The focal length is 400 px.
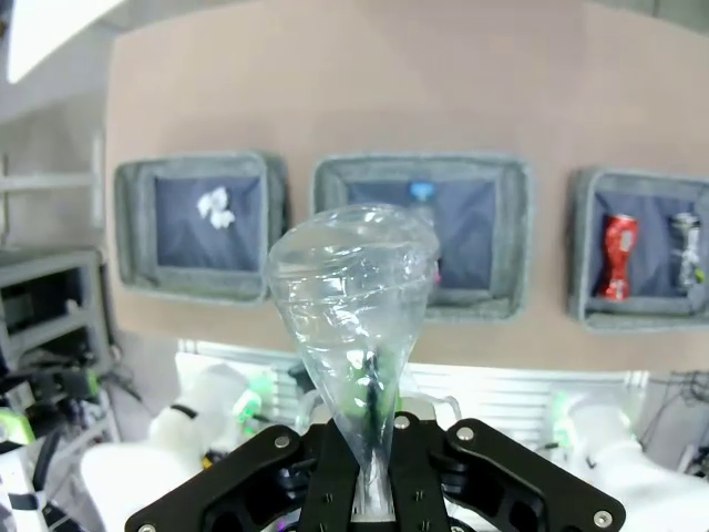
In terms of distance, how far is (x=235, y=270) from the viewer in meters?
0.65

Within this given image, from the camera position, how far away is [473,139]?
0.55 metres

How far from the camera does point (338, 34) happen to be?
0.55 m

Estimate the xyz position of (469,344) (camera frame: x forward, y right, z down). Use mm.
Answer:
(609, 182, 104)

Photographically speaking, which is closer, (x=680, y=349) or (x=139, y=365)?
(x=680, y=349)

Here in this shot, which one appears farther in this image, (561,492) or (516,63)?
(516,63)

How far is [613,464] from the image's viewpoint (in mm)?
534

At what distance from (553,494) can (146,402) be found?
224.7 cm

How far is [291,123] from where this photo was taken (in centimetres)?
59.0

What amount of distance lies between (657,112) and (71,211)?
7.619 ft

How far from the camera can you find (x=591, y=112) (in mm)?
499

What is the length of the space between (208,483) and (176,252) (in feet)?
2.14

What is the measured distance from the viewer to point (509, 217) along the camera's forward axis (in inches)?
21.60

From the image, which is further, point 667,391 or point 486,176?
point 667,391

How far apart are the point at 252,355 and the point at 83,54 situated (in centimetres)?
193.8

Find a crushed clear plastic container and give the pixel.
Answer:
(355, 300)

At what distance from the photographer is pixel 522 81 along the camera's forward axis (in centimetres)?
51.2

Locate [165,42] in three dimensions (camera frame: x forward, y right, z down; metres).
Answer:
(0.597, -0.340, -0.427)
